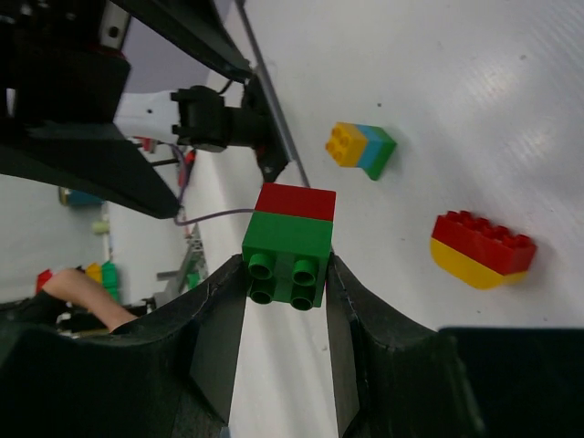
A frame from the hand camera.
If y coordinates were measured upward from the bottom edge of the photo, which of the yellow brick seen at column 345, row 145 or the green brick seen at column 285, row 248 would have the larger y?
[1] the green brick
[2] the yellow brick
2
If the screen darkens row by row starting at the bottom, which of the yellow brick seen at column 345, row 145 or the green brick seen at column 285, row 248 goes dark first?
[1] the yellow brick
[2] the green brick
2
